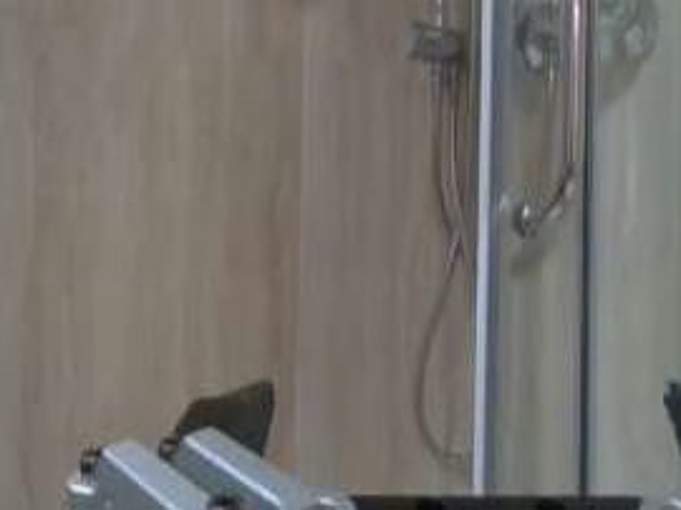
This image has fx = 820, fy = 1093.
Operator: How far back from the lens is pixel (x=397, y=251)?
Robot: 49.1 inches from the camera.
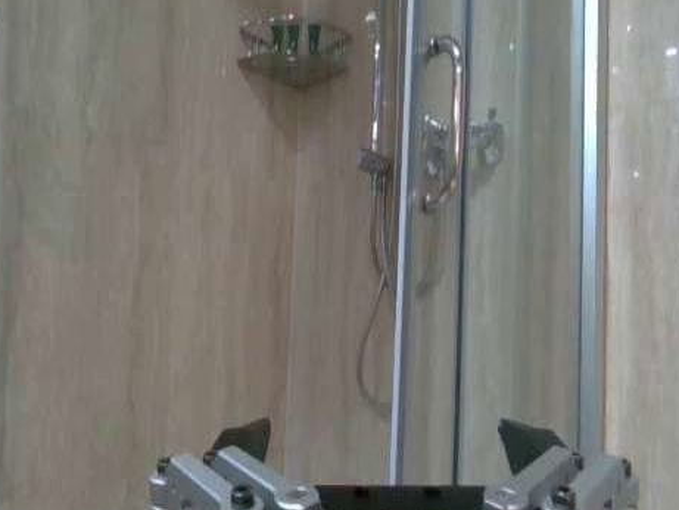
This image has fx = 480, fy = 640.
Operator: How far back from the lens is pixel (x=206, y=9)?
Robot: 50.5 inches from the camera.
